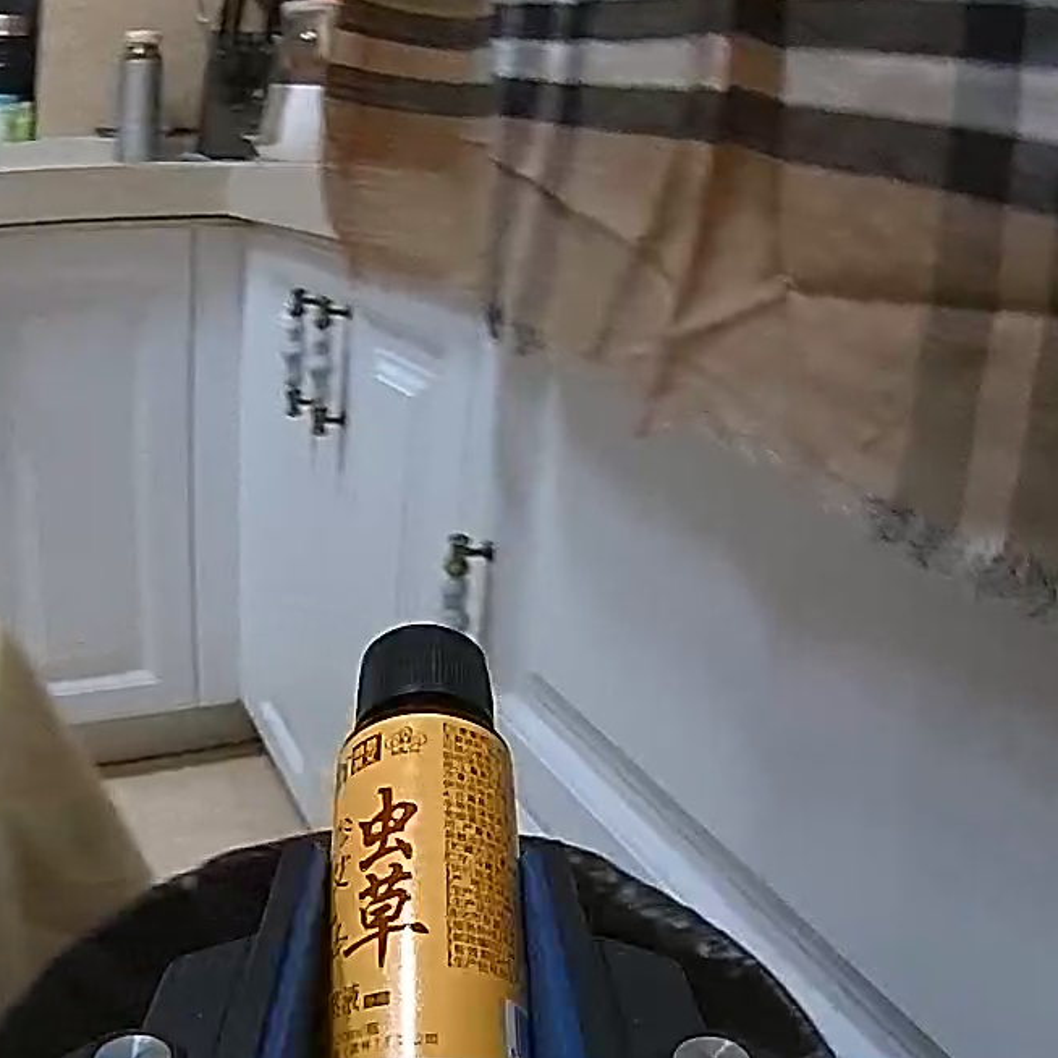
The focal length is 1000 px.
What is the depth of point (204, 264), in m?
1.06
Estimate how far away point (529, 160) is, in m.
0.42
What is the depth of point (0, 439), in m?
1.05
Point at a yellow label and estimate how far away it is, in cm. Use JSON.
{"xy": [427, 937], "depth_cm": 9.9}
